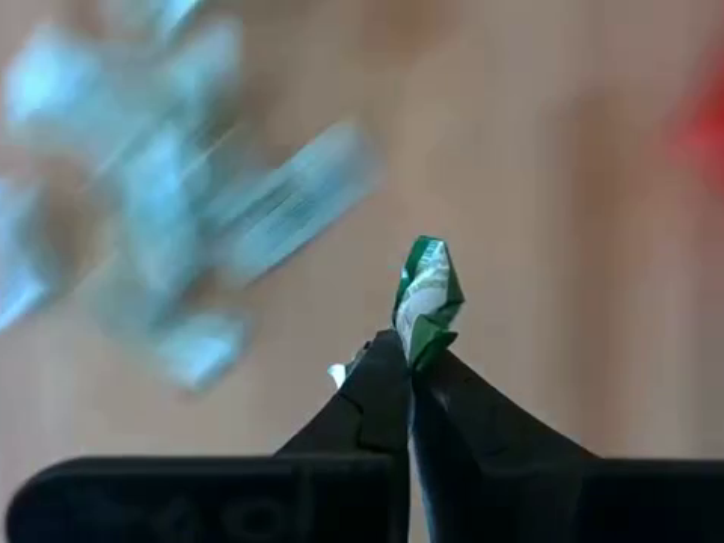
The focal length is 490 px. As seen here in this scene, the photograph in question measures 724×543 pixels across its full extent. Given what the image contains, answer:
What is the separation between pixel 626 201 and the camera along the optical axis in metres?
0.20

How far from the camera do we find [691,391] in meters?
0.21

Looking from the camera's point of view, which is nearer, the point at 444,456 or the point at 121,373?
the point at 444,456

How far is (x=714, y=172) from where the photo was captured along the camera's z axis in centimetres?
20.6

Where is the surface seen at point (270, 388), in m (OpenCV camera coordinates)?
(-0.038, 0.048, 0.201)

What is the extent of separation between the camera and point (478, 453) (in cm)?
6.0

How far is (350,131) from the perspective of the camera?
19.7cm

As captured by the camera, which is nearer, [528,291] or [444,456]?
[444,456]

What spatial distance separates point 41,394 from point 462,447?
196mm

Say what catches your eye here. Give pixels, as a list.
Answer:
- single green-and-white sachet [424, 299]

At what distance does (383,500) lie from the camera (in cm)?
3.8

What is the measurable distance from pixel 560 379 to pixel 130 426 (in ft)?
0.59

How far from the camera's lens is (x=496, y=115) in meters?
0.20

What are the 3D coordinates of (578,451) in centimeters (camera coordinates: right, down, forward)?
(2.7, 2.2, 6.0)

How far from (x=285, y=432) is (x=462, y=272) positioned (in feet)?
0.33

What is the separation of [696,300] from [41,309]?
0.27m

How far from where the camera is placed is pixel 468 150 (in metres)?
0.20
